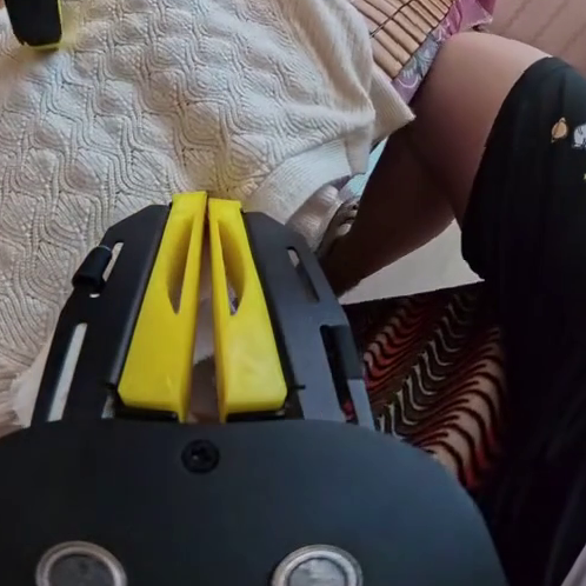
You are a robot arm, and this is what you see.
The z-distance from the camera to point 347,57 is 0.204 metres.
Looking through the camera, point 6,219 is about 0.133 metres away.
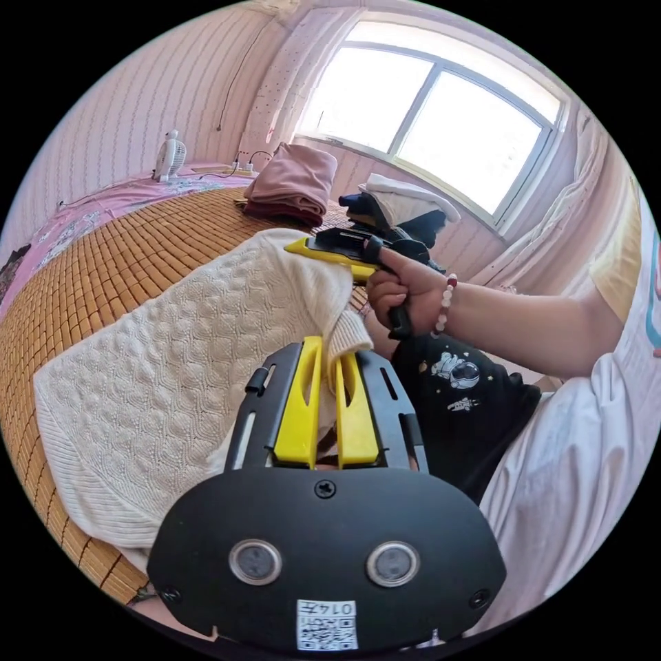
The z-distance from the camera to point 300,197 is 0.473 metres.
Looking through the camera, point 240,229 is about 0.469 metres away.
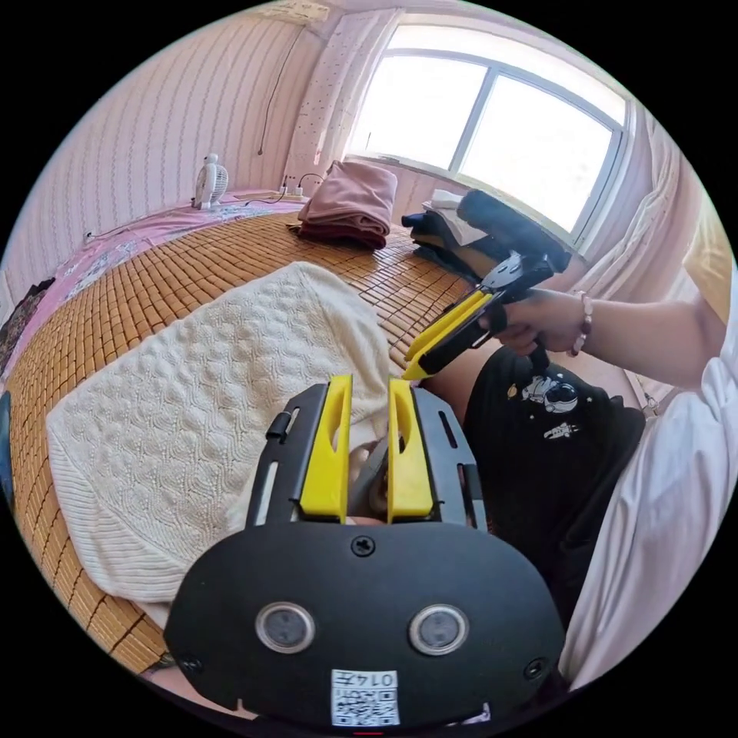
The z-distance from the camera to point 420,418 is 0.093 metres.
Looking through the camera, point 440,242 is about 0.640 metres away.
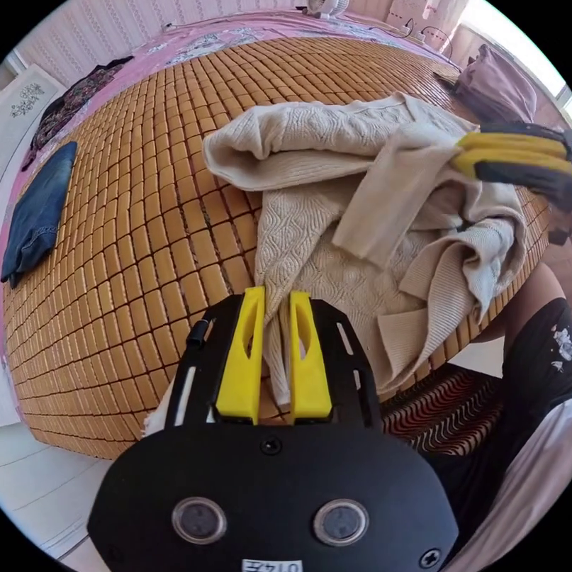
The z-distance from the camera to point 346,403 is 0.061 metres.
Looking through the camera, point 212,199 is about 0.209 metres away.
